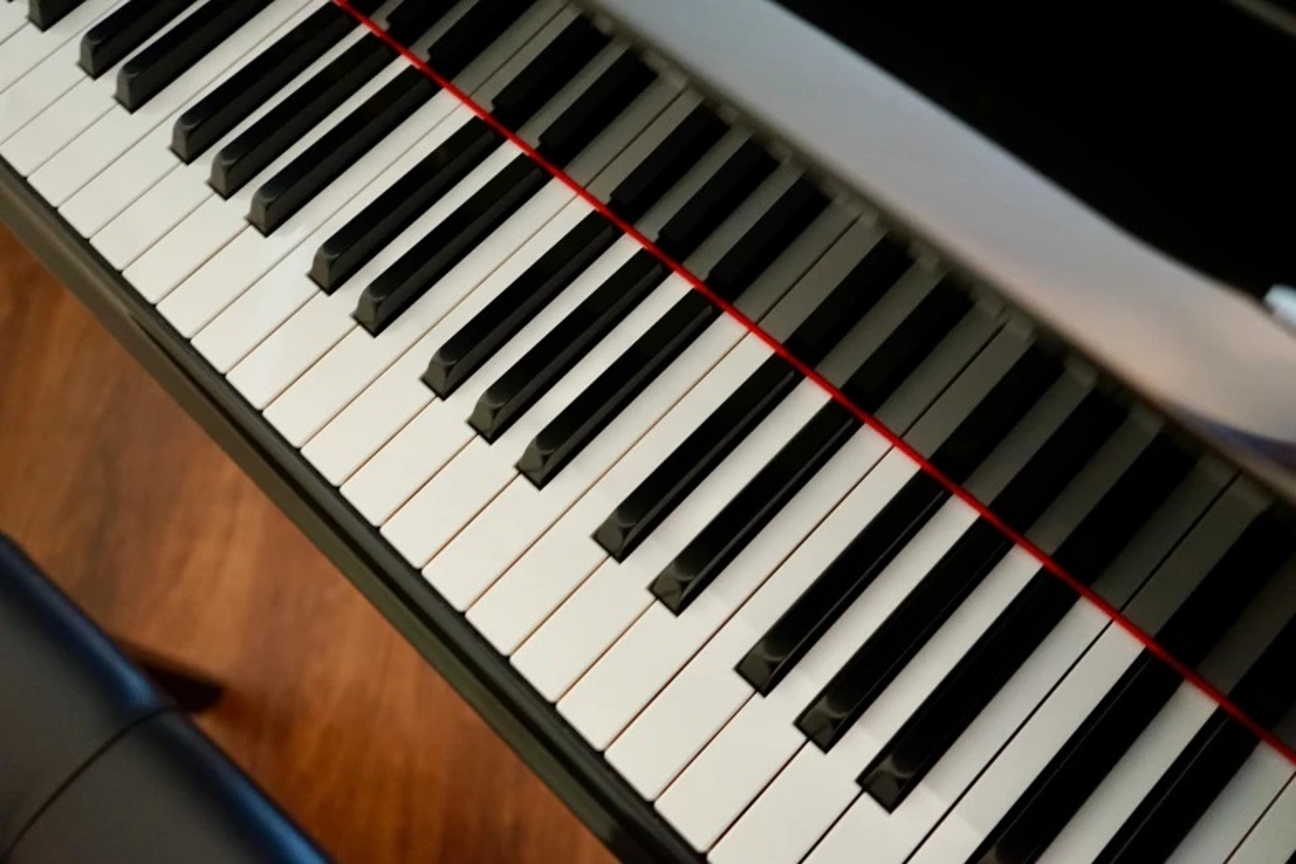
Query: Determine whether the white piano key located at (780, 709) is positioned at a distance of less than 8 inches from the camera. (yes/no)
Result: no
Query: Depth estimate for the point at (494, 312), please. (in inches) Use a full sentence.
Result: The range from the camera to the point at (494, 312) is 21.9 inches.
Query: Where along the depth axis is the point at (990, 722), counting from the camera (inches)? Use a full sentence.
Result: By my estimate, the point at (990, 722) is 19.7 inches from the camera.
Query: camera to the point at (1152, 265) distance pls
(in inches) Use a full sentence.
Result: Seen from the camera, the point at (1152, 265) lies at a depth of 16.6 inches.
